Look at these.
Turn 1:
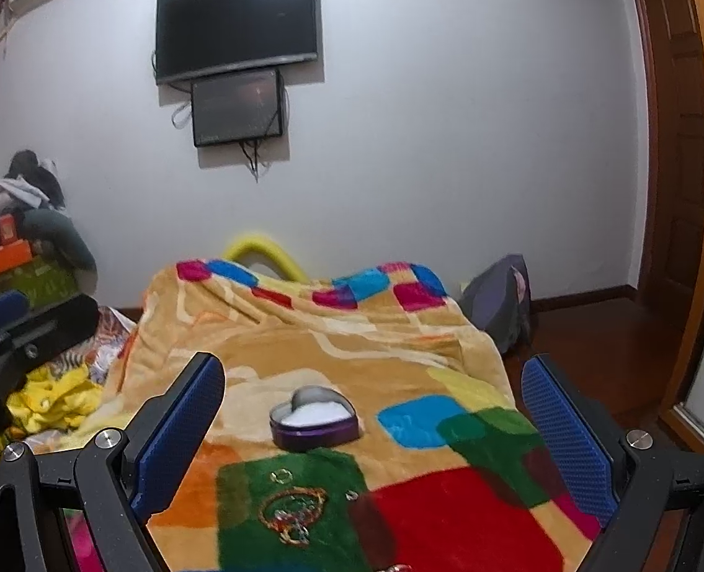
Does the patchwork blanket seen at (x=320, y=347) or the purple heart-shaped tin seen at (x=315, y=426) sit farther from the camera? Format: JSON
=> {"estimate": "patchwork blanket"}
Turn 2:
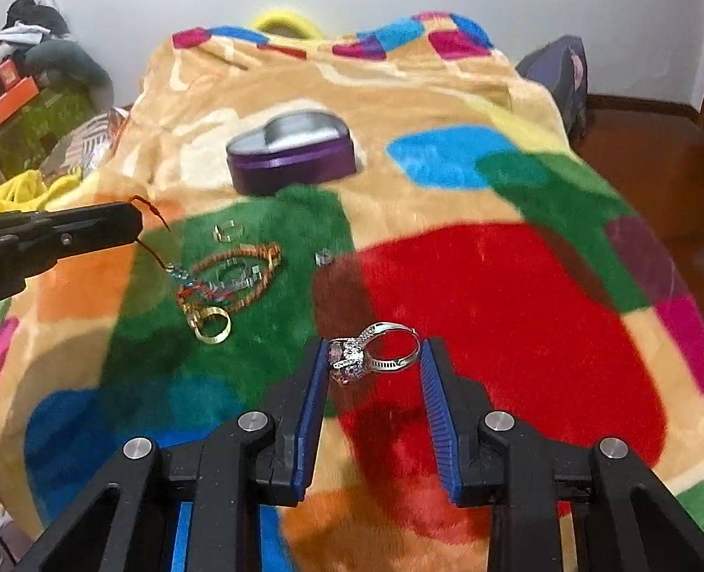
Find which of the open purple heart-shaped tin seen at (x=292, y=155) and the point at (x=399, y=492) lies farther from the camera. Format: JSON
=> {"estimate": "open purple heart-shaped tin seen at (x=292, y=155)"}
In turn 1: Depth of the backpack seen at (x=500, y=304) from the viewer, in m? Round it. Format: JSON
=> {"estimate_m": 1.5}
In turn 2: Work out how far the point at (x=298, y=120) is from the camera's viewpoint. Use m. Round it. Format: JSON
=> {"estimate_m": 0.3}
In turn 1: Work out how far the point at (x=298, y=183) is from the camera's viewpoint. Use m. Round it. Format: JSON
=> {"estimate_m": 1.6}
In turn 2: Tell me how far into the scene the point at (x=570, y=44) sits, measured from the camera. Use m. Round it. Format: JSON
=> {"estimate_m": 1.0}
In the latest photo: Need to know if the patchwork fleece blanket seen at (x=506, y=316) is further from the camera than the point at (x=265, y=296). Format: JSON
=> {"estimate": false}
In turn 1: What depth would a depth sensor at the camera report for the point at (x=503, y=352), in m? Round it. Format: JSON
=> {"estimate_m": 1.5}
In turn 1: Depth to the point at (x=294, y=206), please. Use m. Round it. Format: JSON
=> {"estimate_m": 1.6}
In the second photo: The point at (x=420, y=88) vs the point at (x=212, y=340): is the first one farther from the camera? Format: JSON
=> {"estimate": true}
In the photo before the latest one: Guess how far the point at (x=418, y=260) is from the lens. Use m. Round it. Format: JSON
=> {"estimate_m": 1.7}
